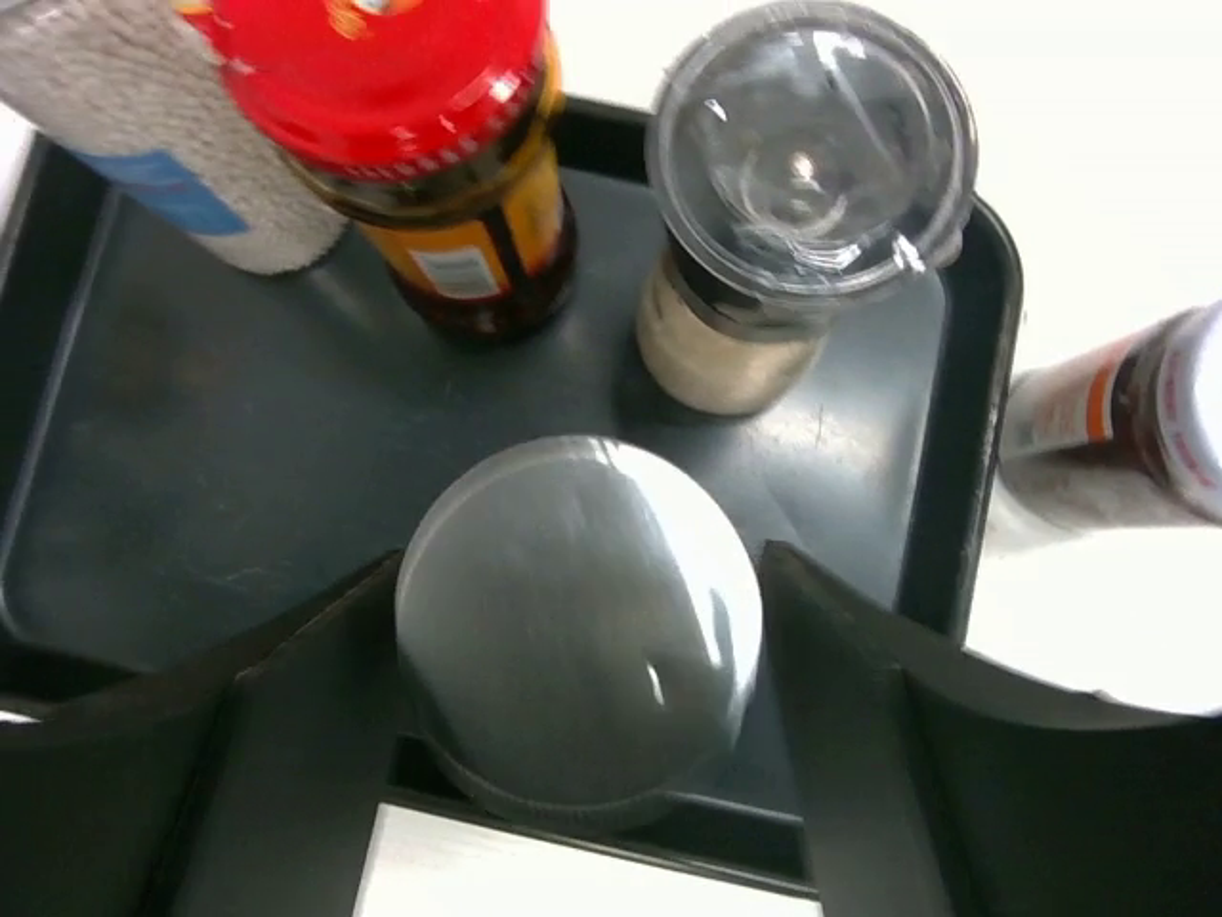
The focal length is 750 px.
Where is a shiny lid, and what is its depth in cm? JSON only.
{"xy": [812, 151], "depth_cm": 14.1}
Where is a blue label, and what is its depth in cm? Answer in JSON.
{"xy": [155, 176], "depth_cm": 19.8}
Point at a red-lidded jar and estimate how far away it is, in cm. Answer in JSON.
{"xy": [409, 109], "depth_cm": 13.9}
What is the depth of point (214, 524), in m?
0.265
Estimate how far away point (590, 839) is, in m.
0.238
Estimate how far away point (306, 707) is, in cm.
9.6
